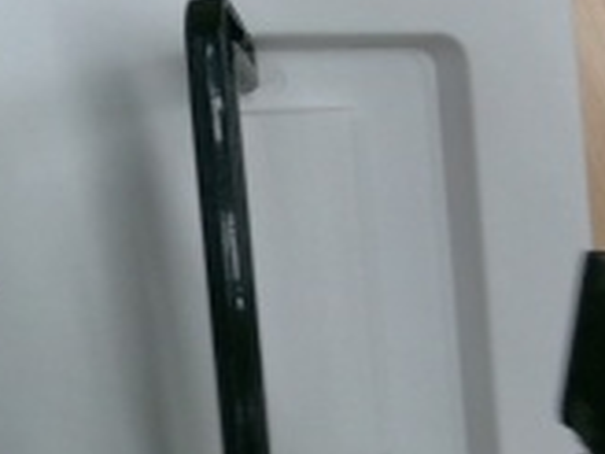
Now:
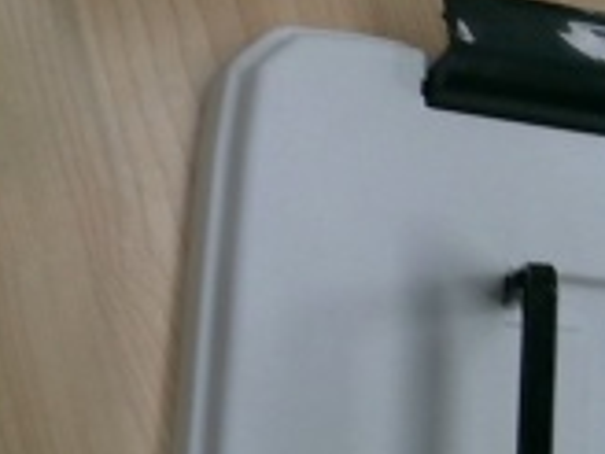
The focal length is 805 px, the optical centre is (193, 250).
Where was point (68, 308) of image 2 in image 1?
out of view
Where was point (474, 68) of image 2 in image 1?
out of view
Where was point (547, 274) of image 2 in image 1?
[231, 14]
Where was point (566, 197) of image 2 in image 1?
out of view
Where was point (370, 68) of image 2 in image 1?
out of view
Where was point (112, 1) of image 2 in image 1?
out of view
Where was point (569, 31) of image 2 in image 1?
out of view
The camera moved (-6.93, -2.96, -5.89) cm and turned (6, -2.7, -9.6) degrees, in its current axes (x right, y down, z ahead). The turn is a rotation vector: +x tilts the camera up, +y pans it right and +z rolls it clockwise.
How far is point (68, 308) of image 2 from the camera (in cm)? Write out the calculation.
In image 1: out of view, so can't triangulate
Estimated depth ≈ 22.3 cm
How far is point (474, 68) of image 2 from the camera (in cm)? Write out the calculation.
In image 1: out of view, so can't triangulate
Estimated depth ≈ 22.0 cm
